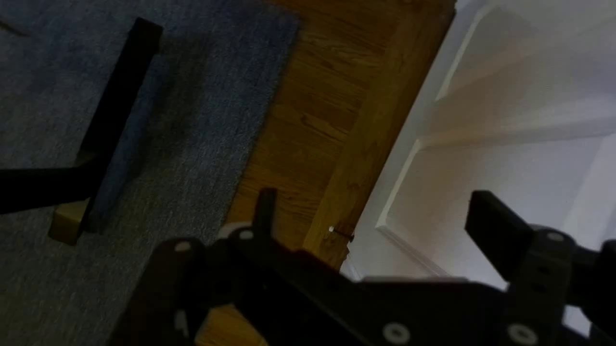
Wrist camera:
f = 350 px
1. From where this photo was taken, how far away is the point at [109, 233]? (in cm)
108.3
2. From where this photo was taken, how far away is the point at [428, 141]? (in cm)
81.9
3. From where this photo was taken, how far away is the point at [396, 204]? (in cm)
83.1
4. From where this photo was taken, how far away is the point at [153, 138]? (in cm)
108.3
